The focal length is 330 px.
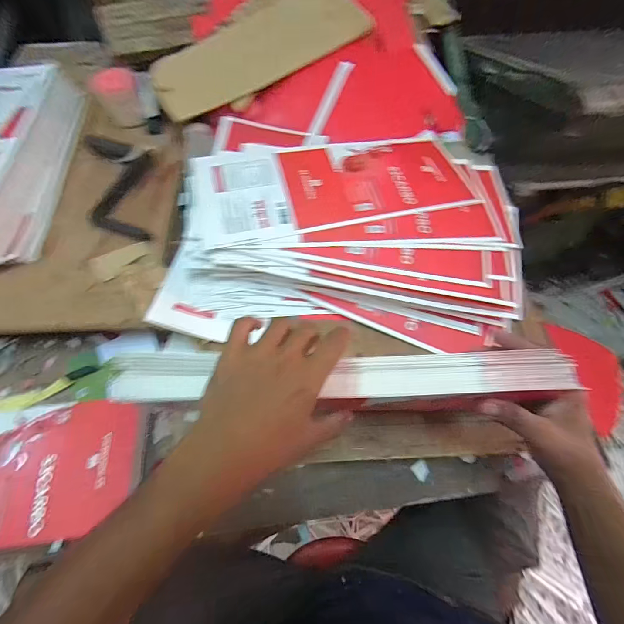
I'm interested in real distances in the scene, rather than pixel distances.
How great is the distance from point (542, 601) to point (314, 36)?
146.1 cm

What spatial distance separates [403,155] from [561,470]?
448 millimetres

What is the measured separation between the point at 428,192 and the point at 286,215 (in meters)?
0.208

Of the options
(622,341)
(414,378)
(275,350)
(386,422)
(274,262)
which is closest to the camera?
(275,350)

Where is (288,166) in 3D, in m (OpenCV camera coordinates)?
(-0.035, -0.213, 0.478)

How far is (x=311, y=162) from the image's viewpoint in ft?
1.597

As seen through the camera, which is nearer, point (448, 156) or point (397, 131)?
point (448, 156)

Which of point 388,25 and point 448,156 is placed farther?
point 388,25

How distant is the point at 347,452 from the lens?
1.247ft

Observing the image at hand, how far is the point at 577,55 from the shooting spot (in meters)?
0.782

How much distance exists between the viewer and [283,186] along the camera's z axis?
0.460 metres

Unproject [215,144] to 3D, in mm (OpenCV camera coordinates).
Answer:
(-159, -277, 540)

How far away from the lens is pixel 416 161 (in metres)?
0.501

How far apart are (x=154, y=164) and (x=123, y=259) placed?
7.39 inches

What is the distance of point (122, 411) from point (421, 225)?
0.452 m

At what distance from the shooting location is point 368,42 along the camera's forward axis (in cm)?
61.7

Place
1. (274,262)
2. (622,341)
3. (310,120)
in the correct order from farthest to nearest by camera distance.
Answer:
(622,341)
(310,120)
(274,262)

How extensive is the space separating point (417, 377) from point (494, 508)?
35.7 centimetres

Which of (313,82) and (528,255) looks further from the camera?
(528,255)

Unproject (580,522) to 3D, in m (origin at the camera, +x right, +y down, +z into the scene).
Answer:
(0.260, 0.204, 0.315)

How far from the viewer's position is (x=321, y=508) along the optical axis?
1.283 ft

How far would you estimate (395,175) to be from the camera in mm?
478

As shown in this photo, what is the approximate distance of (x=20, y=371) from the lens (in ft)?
1.523
